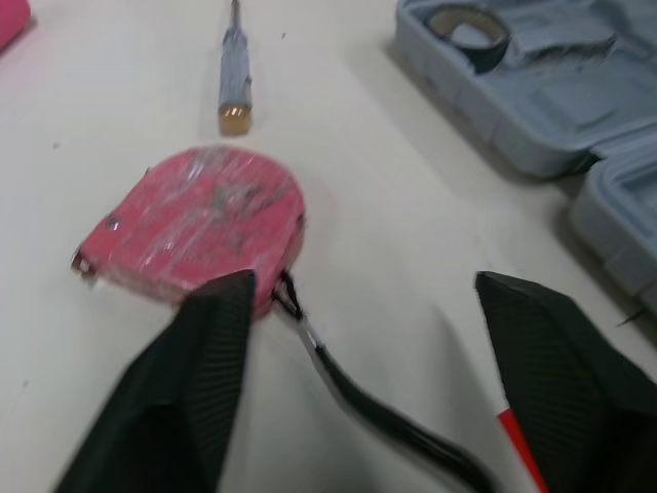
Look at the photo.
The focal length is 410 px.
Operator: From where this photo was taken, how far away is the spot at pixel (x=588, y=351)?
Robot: 6.6 centimetres
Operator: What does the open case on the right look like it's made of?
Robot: It looks like molded grey-blue plastic.
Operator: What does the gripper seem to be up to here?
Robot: Possibly reaching for a tool's strap
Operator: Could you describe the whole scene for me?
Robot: Two dark, ridged gripper fingers reach over a pale tabletop toward a scuffed, reddish-pink object with a black cord attached. A screwdriver-like tool with a translucent handle lies behind it, and an open grey-blue case with a roll of tape in it sits at the upper right. Bits of red show at the left edge and beside the right finger.
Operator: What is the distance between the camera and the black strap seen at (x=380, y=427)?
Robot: 10.2 centimetres
